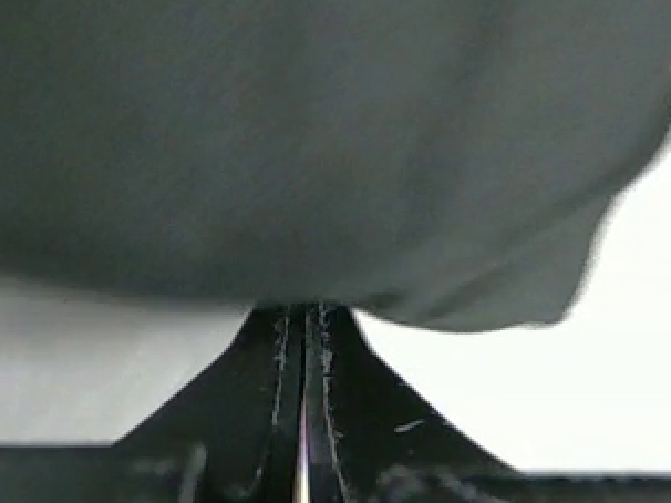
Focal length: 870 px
Question: What distance is the spot at (614, 413) from the camera at?
[1] 99 mm
[2] 190 mm
Answer: 2

Question: So how far away from us is the spot at (607, 114) in this picture?
[1] 153 mm
[2] 70 mm
Answer: 1

Question: How far off is the spot at (180, 193) from whoever took this picture?
[1] 137 mm
[2] 390 mm
[3] 81 mm
[4] 231 mm
Answer: 1

Question: So how far away from us is the spot at (56, 58) in this picture?
[1] 124 mm
[2] 232 mm
[3] 432 mm
[4] 67 mm
Answer: 1

